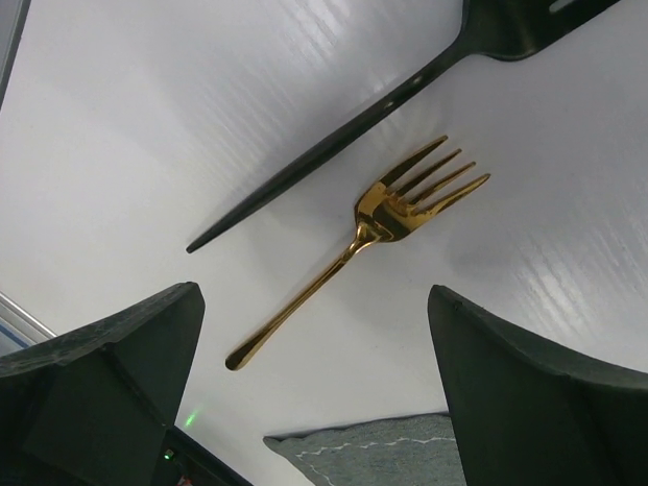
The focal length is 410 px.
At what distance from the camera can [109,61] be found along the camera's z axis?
158 mm

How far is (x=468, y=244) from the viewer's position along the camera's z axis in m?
0.151

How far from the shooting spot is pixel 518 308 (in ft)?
0.524

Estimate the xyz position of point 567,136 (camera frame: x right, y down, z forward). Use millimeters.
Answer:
(71, -31, 117)

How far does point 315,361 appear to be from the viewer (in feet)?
0.759

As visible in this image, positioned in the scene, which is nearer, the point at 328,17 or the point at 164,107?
the point at 328,17

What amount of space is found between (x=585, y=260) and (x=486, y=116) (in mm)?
62

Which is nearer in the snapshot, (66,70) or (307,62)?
(307,62)

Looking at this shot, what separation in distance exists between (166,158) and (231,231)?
0.139 ft

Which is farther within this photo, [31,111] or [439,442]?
[439,442]

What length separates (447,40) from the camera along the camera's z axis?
0.372 ft

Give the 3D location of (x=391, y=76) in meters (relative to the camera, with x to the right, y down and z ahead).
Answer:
(0.021, -0.051, 0.125)

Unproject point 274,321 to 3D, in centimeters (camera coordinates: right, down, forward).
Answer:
(-2.7, 4.3, 22.2)

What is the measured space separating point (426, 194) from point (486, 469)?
8.6 centimetres

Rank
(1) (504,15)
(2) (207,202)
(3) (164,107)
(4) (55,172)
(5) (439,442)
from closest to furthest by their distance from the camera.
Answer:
(1) (504,15), (3) (164,107), (2) (207,202), (4) (55,172), (5) (439,442)

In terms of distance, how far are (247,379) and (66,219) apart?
14.9cm

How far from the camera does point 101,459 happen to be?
0.087 meters

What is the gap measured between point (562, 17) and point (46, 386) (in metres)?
0.137

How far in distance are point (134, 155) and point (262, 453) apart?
273 millimetres

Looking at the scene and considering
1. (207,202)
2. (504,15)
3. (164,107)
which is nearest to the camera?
(504,15)

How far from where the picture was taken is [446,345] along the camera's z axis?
0.423 feet

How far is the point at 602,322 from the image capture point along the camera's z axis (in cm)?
15.0

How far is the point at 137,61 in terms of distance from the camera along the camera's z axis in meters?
0.154
